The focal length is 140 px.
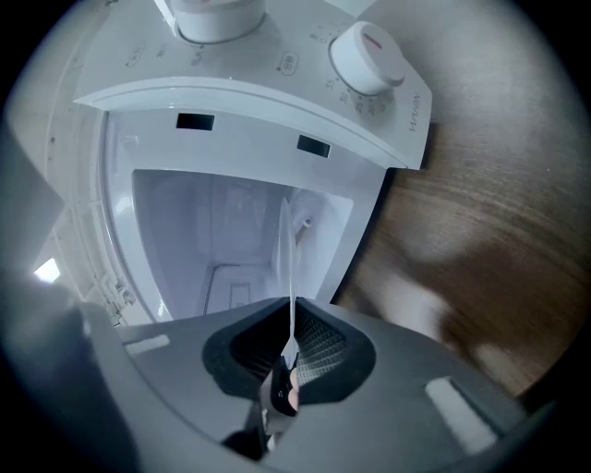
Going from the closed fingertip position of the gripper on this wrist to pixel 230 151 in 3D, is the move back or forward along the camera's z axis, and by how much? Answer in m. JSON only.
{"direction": "back", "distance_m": 0.029}

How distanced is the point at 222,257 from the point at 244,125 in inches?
15.29

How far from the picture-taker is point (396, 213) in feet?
0.414

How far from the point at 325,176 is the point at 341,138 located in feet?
0.101

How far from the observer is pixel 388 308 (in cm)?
12.2

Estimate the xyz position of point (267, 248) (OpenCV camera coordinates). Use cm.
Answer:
(-9.0, 4.9, 42.1)

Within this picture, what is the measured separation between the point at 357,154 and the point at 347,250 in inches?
3.84

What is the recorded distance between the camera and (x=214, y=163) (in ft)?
0.257

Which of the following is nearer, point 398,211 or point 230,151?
point 230,151

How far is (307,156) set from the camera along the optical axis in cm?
9.2

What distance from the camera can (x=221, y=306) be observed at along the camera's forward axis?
293 millimetres

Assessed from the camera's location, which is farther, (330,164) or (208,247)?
(208,247)

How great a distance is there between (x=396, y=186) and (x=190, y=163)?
0.183 metres

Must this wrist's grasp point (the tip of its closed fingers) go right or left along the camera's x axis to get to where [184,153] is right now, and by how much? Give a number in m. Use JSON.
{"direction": "left", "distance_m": 0.066}

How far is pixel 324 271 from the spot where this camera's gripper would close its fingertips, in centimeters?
6.8

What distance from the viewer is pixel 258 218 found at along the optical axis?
37.1cm

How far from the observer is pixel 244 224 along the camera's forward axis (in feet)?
1.204

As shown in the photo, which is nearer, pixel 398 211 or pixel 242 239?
pixel 398 211

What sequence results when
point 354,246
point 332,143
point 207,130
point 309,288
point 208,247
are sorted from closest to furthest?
point 207,130
point 332,143
point 354,246
point 309,288
point 208,247

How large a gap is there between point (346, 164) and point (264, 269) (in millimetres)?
383

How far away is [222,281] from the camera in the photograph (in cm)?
35.3

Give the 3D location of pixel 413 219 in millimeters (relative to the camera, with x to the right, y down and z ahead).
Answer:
(110, -13, 110)

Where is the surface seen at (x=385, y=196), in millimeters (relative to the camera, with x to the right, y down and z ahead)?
(99, -41, 138)

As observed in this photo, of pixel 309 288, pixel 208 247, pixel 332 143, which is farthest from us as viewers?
pixel 208 247

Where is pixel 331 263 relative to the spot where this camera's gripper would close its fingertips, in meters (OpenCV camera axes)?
(0.046, -0.018, 0.046)

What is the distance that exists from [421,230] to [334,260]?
9.2cm

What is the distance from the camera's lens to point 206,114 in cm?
6.1
